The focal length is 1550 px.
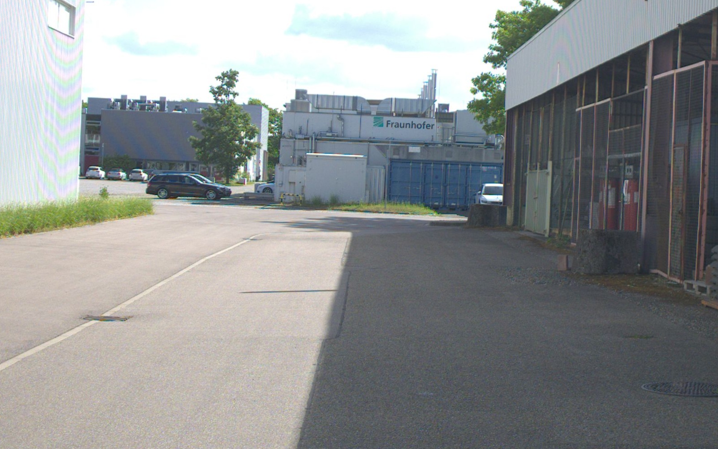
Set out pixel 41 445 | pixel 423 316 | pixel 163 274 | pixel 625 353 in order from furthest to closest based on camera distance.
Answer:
pixel 163 274
pixel 423 316
pixel 625 353
pixel 41 445

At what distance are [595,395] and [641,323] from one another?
617 cm

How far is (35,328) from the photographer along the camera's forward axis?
15.5 meters

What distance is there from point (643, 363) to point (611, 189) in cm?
2037

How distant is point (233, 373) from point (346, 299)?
7.80m

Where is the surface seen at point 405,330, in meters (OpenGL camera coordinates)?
(0.47, -1.05, -15.50)

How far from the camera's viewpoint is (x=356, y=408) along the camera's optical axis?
10148mm

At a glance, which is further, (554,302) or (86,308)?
(554,302)

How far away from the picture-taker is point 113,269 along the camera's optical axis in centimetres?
2421

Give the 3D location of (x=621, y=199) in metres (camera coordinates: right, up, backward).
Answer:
(5.42, 0.51, -32.09)

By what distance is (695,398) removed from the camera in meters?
11.0

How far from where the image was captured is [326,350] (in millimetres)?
13488

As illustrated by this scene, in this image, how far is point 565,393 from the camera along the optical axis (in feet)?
36.5

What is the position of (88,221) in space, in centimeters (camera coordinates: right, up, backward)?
(-672, 7, -3866)

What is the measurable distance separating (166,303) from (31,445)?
33.6ft

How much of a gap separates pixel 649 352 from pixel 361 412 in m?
4.67

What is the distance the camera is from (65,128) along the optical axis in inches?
1882

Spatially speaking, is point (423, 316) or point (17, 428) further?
point (423, 316)

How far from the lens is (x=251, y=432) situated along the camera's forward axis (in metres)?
9.22

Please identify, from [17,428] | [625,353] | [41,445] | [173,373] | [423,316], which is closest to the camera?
[41,445]

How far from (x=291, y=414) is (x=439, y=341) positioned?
478cm

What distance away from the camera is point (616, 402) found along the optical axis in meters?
10.7

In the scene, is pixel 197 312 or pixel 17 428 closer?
pixel 17 428
